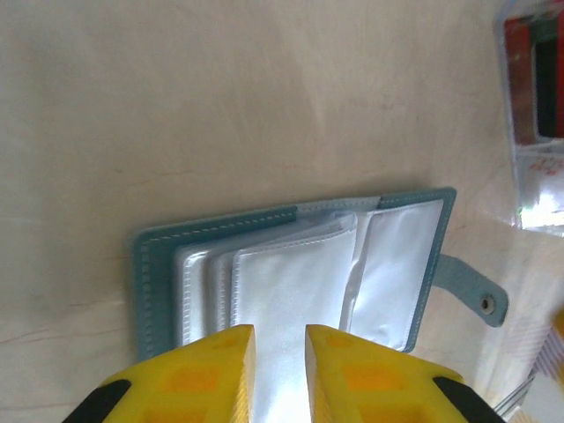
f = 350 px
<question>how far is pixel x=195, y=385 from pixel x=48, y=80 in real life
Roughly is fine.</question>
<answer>7 centimeters</answer>
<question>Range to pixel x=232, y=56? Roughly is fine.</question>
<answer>10 centimeters</answer>
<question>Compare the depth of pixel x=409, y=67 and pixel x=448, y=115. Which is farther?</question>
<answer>pixel x=448, y=115</answer>
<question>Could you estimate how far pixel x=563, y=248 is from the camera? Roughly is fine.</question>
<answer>43 centimeters</answer>
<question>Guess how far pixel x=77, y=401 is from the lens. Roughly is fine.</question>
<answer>10 centimeters</answer>
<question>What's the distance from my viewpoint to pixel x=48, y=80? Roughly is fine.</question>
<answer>7 centimeters</answer>
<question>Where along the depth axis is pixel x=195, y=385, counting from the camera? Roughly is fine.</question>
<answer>6 centimeters</answer>
